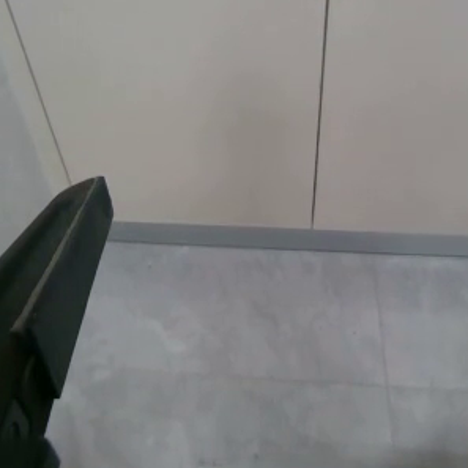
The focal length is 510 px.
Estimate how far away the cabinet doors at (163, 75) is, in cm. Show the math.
Real span ≈ 38.1 cm
Opposite edges: (38, 75), (319, 75)
Span in pixels = 319 - 38 = 281 px
Distance from the camera = focal length · real span / span in pixels = 510 · 38.1 / 281 = 69.1 cm
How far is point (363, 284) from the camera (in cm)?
93.5
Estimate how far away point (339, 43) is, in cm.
64.5
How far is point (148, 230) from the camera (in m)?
0.980
